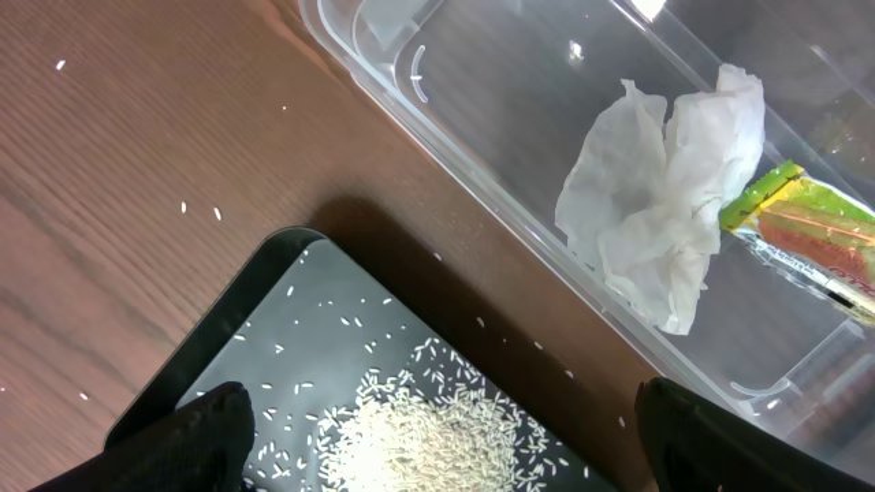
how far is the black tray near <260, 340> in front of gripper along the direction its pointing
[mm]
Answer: 148 millimeters or so.
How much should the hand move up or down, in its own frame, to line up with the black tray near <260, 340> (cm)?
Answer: Move 10.0 centimeters down.
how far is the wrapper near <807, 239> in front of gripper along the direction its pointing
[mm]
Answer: 134 millimeters or so.
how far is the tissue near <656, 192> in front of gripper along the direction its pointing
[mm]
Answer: 143 millimeters or so.
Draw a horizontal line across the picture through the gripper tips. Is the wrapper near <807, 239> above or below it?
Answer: In the picture, the wrapper near <807, 239> is above the gripper tips.
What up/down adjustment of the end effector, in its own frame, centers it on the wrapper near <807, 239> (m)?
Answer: The gripper should go 0.024 meters down.
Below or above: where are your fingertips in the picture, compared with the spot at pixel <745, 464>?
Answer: In the picture, the fingertips are above the spot at pixel <745, 464>.
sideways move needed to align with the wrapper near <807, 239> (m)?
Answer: It comes to 0.189 meters right.
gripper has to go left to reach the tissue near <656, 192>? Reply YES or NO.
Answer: NO
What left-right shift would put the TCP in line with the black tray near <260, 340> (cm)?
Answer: 11.0 centimeters left or so.
